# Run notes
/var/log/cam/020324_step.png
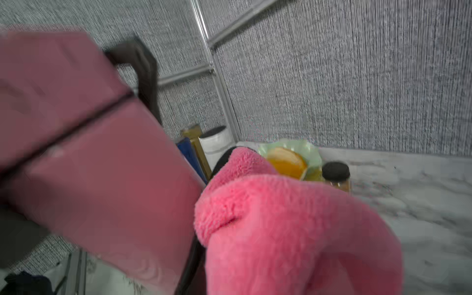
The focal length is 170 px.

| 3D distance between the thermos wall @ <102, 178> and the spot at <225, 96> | 81.4cm |
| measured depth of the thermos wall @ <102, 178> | 6.1cm |
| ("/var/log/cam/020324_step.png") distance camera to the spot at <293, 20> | 50.6cm |
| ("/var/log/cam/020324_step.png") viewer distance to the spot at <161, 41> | 64.7cm |
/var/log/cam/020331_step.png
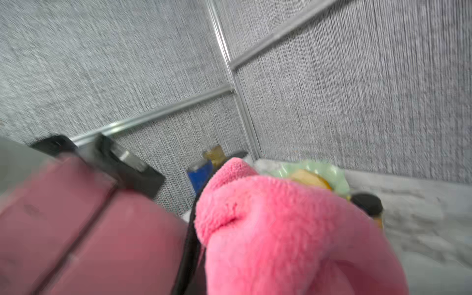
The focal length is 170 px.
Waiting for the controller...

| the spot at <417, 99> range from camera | 38.3cm |
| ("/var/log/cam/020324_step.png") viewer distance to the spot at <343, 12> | 41.7cm |
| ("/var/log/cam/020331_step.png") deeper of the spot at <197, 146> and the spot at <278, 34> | The spot at <197, 146> |
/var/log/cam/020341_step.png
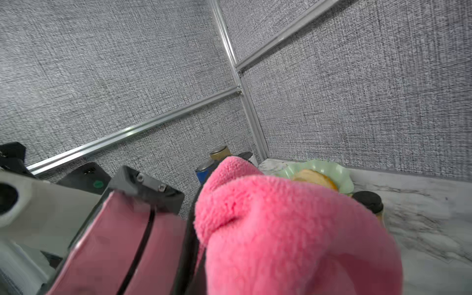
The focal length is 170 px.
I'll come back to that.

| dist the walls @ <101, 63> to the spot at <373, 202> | 83.4cm |
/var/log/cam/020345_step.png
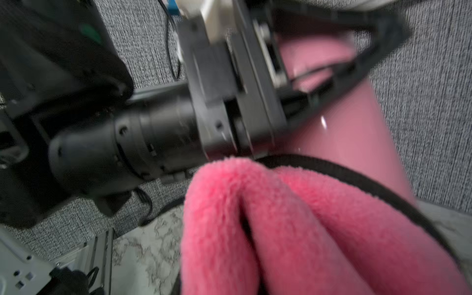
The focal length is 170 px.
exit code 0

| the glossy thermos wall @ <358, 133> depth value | 7.4cm |
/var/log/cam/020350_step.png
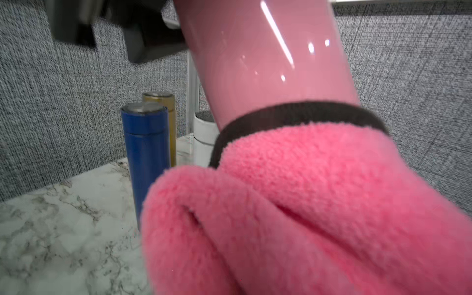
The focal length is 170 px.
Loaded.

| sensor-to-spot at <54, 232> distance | 29.6cm |
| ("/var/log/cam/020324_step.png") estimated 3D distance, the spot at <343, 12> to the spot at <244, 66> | 37.7cm |
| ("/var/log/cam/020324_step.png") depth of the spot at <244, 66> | 72.2cm |
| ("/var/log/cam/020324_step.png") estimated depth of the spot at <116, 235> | 6.9cm |
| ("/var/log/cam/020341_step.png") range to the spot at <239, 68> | 80.9cm |
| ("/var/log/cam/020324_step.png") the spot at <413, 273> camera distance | 22.6cm |
